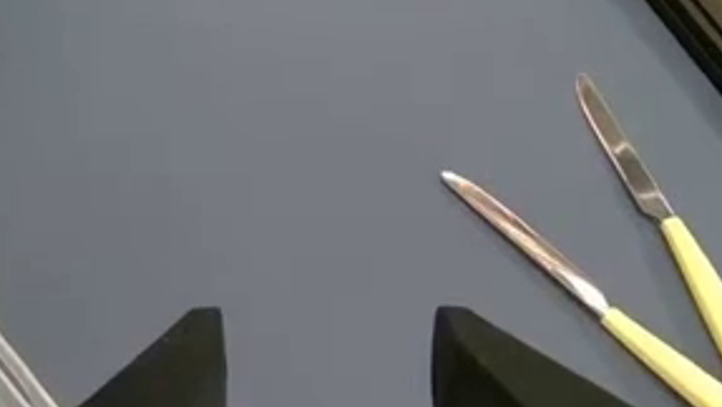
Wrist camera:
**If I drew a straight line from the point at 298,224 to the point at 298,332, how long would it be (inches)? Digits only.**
2.3

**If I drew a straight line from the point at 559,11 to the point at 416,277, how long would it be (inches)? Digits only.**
9.4

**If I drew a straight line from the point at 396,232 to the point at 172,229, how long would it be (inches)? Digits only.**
4.5

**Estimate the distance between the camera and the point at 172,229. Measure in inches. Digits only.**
15.4

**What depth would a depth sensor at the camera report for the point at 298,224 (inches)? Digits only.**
16.3

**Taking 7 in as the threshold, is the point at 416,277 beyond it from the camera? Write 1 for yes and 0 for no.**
1

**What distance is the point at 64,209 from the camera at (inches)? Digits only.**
15.0

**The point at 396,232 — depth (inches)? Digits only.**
16.8

